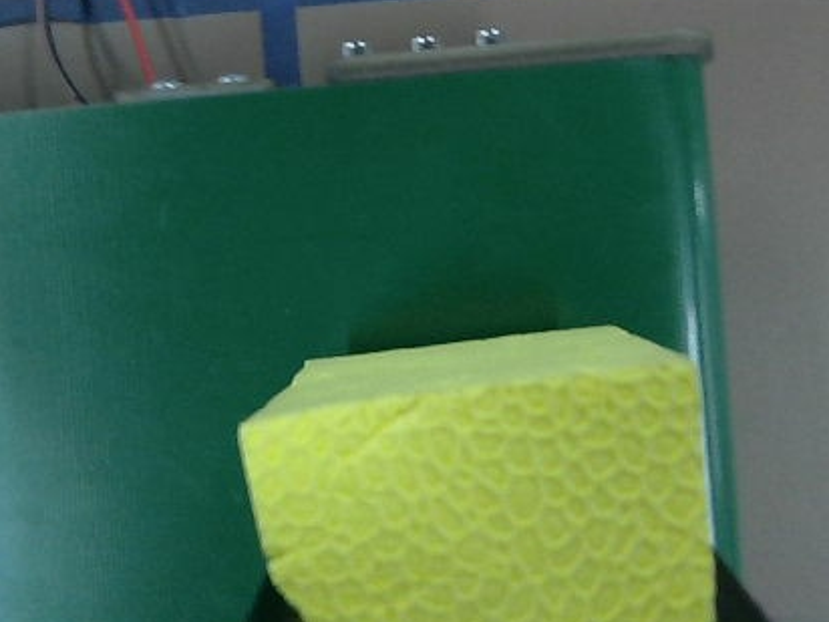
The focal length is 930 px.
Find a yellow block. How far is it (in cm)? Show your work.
Position in the image: (483, 512)
Opposite edges: (263, 547), (707, 517)
Apparent span = sqrt((707 - 263)^2 + (547 - 517)^2) = 445 px
Physical span: about 6.1 cm
Distance from the camera = focal length * physical span / apparent span = 930 * 6.1 / 445 = 12.7 cm
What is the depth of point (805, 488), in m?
0.26
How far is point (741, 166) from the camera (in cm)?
26.0
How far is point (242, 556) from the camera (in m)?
0.19
